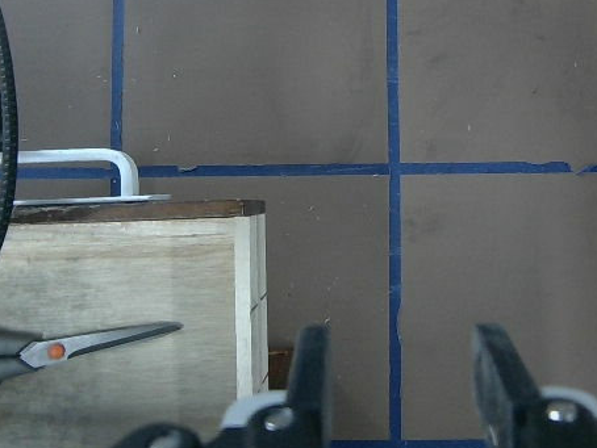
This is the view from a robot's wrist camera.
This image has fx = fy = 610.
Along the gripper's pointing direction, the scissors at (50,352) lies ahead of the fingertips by 19.2 centimeters.
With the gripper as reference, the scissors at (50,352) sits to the left.
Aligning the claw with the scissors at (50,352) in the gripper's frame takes 19.5 centimeters left and 8.8 centimeters down.
